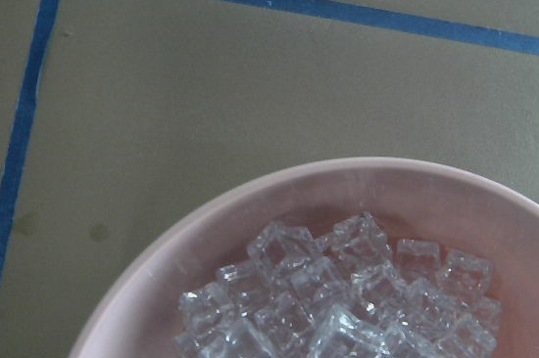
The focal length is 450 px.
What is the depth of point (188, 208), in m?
0.236
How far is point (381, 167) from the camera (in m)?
0.146
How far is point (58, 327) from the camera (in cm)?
22.8
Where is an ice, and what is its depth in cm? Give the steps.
Location: (465, 278)
Edges: (445, 264), (488, 288)
Size in the image = √((488 - 445)² + (288 - 264)²) = 49 px
Physical size ≈ 2.2 cm
Depth = focal length · physical size / size in the image = 450 · 2.2 / 49 = 20.2 cm
